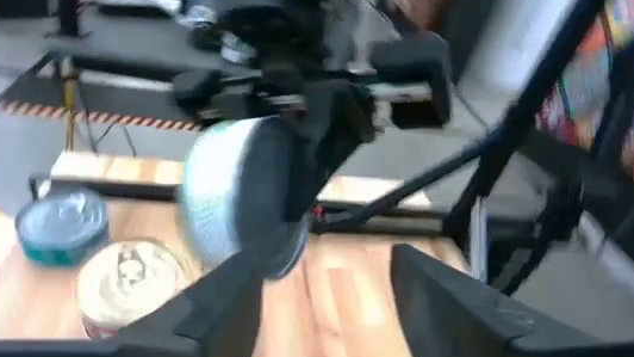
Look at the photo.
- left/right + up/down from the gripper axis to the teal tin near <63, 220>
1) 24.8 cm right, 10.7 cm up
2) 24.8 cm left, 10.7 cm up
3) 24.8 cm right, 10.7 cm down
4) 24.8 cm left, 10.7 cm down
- 4) 24.8 cm left, 10.7 cm down
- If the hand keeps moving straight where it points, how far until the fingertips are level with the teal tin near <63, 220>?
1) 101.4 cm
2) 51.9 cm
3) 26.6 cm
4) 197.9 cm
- 3) 26.6 cm
